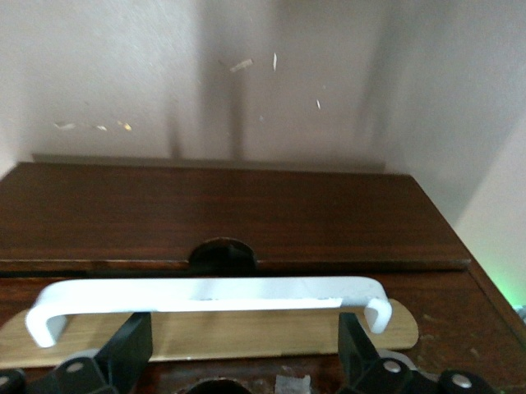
> is the handle at (80, 295) on the gripper's right side
no
> Could you estimate how far the handle at (80, 295) is from the camera?
about 135 mm
> wrist cam: the handle at (80, 295) above or below the jaws' center line, how far
up 24 mm
